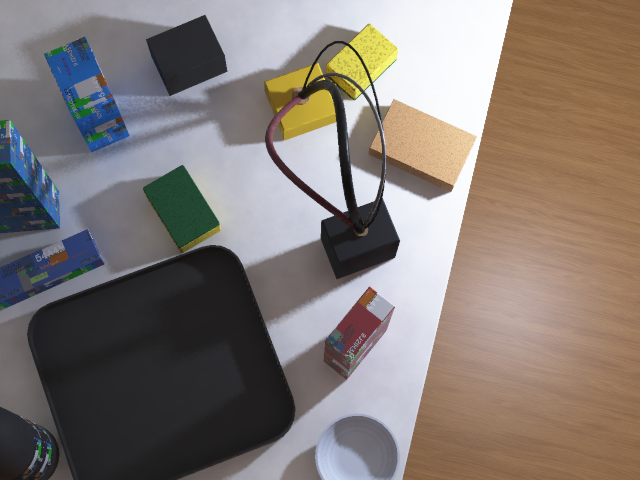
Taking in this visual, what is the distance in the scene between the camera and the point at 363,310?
1.515 metres

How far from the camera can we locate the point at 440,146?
1.724 meters

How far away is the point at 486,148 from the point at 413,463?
0.646 meters

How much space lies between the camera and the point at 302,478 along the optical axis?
1.632 metres

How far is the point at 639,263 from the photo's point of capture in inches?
92.97

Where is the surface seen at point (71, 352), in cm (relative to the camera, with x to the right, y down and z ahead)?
(-34.6, 15.6, 167.0)

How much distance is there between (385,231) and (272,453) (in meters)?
0.340

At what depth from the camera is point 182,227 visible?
66.19 inches

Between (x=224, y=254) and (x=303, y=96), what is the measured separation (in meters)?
0.252

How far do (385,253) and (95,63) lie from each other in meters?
0.469

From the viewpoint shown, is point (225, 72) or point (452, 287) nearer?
point (225, 72)

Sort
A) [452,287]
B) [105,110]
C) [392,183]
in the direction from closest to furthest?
[105,110]
[392,183]
[452,287]

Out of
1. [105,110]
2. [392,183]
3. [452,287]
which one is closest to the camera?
[105,110]

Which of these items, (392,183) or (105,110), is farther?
(392,183)

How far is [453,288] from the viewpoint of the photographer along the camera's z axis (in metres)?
2.345

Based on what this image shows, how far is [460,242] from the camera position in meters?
2.368

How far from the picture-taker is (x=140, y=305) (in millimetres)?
1688

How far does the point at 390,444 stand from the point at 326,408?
0.102m

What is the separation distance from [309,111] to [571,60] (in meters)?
0.935

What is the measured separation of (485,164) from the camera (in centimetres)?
241.0

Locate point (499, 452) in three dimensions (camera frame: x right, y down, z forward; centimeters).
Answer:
(33.9, 40.1, 226.6)

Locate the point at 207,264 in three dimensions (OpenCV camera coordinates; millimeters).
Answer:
(-160, 35, 1704)

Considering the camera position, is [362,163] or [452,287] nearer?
[362,163]
